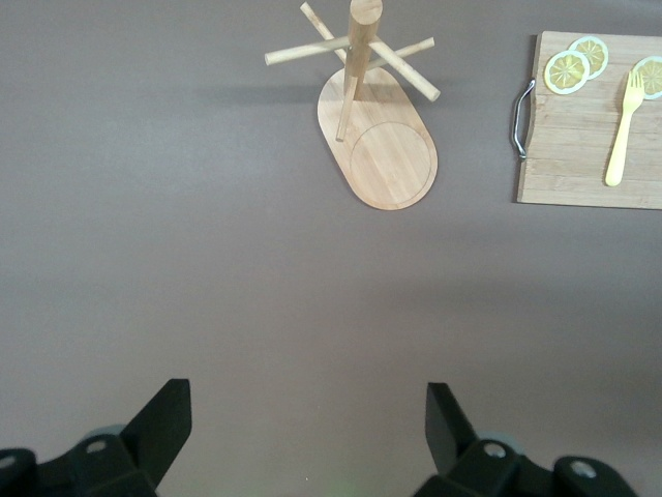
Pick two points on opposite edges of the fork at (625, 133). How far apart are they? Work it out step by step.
Actual size: about 15.8 cm
Opposite edges: (613, 185), (639, 73)
Size in pixels = sqrt((639 - 613)^2 + (185 - 73)^2) = 115 px
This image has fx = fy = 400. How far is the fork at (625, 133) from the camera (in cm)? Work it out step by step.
Depth = focal length * actual size / size in pixels = 400 * 15.8 / 115 = 55.0 cm
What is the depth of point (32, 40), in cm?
57.4
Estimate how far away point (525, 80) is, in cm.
58.5
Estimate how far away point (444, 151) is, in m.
0.602
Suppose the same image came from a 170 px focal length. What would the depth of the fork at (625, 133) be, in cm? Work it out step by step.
Depth = focal length * actual size / size in pixels = 170 * 15.8 / 115 = 23.4 cm
